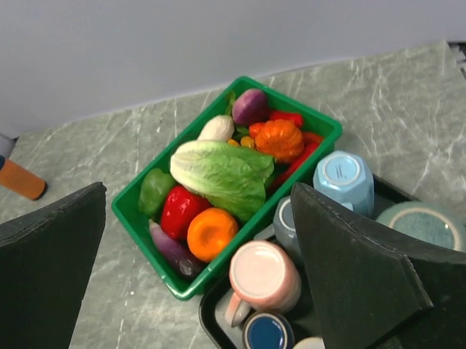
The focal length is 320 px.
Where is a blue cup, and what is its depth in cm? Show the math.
Location: (267, 330)
Edge pixels: (243, 330), (291, 330)
Apparent size = 291 − 243 = 48 px
True size ≈ 5.8 cm
Distance = focal length × true size ÷ apparent size = 320 × 5.8 ÷ 48 = 38.7 cm
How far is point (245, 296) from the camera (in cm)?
40.4
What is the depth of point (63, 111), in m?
0.88
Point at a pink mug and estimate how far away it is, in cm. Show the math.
Location: (264, 277)
Edge pixels: (231, 282), (300, 289)
Apparent size = √((300 − 231)² + (289 − 282)²) = 69 px
True size ≈ 9.5 cm
Distance = focal length × true size ÷ apparent size = 320 × 9.5 ÷ 69 = 44.1 cm
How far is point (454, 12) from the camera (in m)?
0.55
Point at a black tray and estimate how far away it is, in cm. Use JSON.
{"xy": [226, 337], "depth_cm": 46.5}
